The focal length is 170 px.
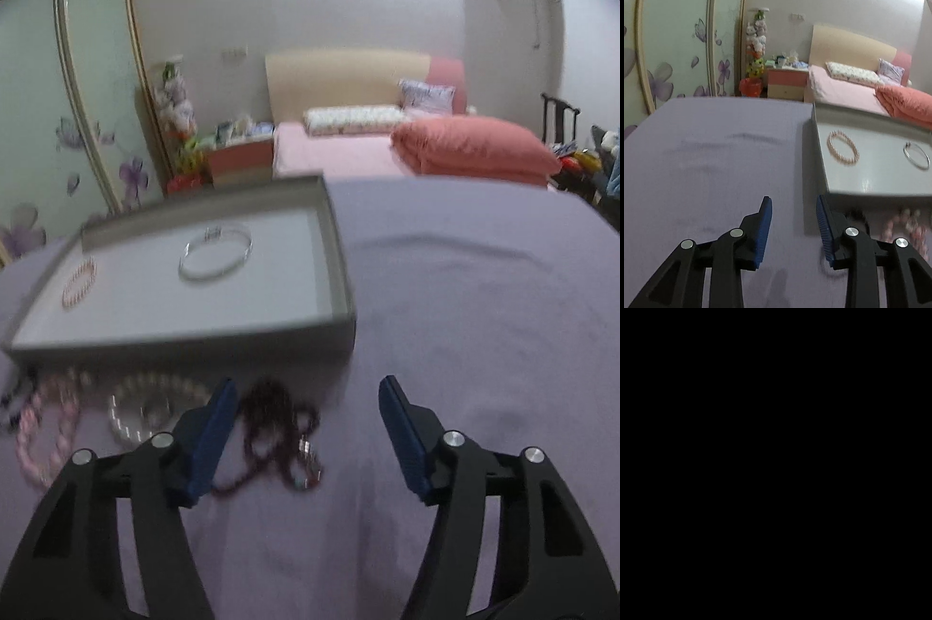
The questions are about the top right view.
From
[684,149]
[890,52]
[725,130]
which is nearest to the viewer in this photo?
[684,149]

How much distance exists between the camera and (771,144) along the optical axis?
0.818ft

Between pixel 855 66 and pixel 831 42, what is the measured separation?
1.423 ft

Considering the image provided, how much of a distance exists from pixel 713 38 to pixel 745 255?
1.49 metres

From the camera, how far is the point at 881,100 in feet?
4.02

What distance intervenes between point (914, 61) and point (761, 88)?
7.340 feet

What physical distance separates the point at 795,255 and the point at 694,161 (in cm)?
17.7

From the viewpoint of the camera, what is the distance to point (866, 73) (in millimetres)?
1601

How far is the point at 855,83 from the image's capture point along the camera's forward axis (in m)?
1.51

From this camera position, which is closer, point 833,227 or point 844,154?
point 833,227

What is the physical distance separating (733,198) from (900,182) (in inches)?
9.17

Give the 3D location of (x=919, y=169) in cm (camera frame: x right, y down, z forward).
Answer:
(25.3, 2.7, 22.2)

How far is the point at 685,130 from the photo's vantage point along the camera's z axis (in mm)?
272

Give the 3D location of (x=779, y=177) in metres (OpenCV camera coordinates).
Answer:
(0.002, 0.028, 0.204)

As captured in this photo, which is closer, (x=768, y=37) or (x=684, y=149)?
(x=684, y=149)

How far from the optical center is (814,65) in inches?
71.80

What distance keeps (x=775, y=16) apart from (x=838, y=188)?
2164 millimetres

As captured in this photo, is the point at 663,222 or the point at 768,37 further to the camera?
the point at 768,37

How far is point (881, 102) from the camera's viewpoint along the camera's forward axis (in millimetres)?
1233

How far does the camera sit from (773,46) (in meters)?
1.80

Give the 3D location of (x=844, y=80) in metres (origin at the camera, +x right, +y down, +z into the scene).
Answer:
(0.673, -0.770, 1.543)

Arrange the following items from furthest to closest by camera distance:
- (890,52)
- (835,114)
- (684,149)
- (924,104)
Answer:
(890,52) > (924,104) > (835,114) > (684,149)

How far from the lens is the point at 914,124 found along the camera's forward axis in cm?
29.3
